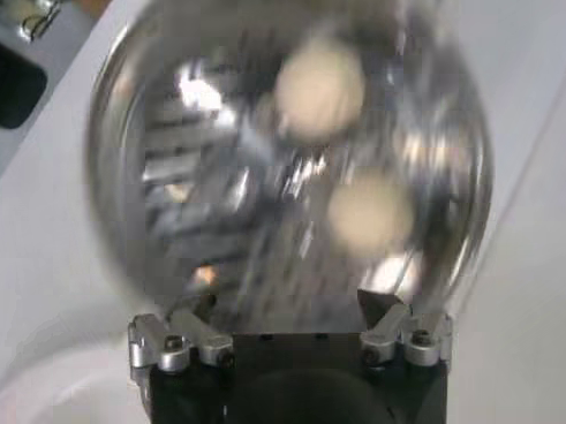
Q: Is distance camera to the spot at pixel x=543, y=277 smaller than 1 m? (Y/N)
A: Y
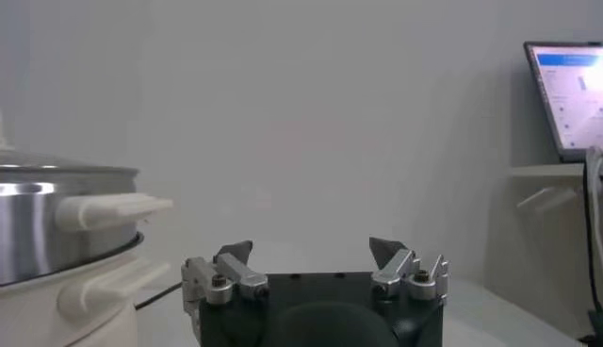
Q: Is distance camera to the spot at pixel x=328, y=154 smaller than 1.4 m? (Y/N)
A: Y
